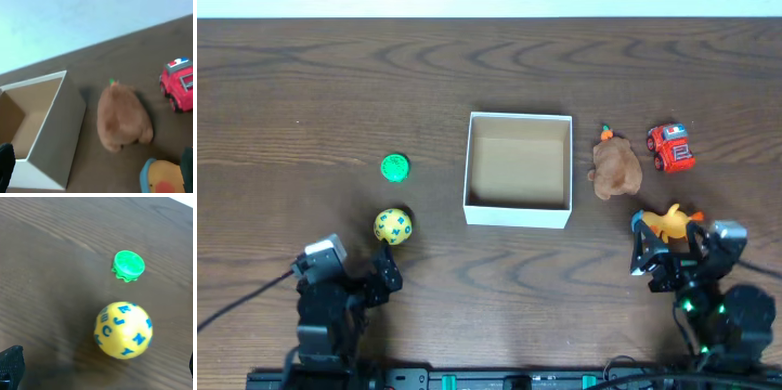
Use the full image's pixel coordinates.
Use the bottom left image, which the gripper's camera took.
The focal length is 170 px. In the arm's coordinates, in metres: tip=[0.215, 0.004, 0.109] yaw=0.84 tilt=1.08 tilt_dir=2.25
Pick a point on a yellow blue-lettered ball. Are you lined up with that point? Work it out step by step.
Yellow blue-lettered ball: at (123, 330)
Going straight down, the gripper lands at: (72, 382)
Gap right in the image: about 0.038 m
Gap up in the image: about 0.042 m
Image right, in the arm's axes = (cos(yaw), sin(yaw)) = (cos(0.84), sin(0.84)) = (0.667, 0.745)
Image up, in the arm's axes = (-sin(yaw), cos(yaw)) = (-0.745, 0.667)
Move = gap right * image right + gap up * image up = 0.038 * (0.667, 0.745) + 0.042 * (-0.745, 0.667) = (-0.006, 0.056) m
Target = tip + move = (0.215, 0.004) + (-0.006, 0.056) = (0.209, 0.060) m
Distance to move = sqrt((-0.006)^2 + 0.056^2) = 0.056 m
Lined up (within 0.02 m)? 0.056 >= 0.02, so no
